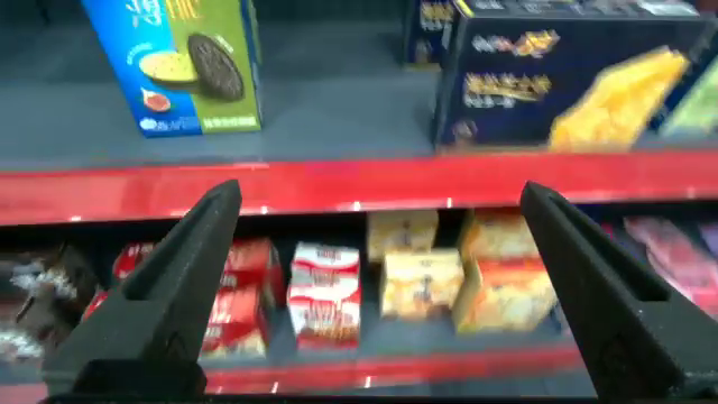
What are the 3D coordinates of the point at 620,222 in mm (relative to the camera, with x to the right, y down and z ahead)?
(600, 50, 811)

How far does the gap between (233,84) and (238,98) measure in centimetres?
1.2

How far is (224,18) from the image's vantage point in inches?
9.43

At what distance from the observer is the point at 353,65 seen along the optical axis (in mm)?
418

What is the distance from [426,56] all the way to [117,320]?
0.407 metres

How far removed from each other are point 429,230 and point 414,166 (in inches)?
14.75

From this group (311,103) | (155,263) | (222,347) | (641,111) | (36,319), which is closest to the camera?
(155,263)

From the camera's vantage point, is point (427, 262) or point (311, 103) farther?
point (427, 262)

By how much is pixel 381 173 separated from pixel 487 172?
0.089m

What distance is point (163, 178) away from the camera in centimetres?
28.1

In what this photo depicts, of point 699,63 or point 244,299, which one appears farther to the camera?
point 244,299

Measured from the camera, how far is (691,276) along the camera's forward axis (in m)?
0.708

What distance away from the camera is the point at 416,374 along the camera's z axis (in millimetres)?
640

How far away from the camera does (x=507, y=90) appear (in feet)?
0.855

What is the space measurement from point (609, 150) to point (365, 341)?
48.1 cm

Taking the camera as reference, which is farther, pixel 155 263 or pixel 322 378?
pixel 322 378

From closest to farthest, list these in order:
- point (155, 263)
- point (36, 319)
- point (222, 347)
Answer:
point (155, 263) → point (36, 319) → point (222, 347)

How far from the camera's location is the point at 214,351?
62.5 cm

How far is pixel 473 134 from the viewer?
28.6 cm

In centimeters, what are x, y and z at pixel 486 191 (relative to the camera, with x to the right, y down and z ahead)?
(11.4, -0.8, 31.4)

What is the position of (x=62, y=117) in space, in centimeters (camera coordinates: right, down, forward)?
(-25.4, -7.2, 31.8)

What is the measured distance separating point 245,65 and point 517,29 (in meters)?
0.187

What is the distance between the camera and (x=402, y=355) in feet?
2.049
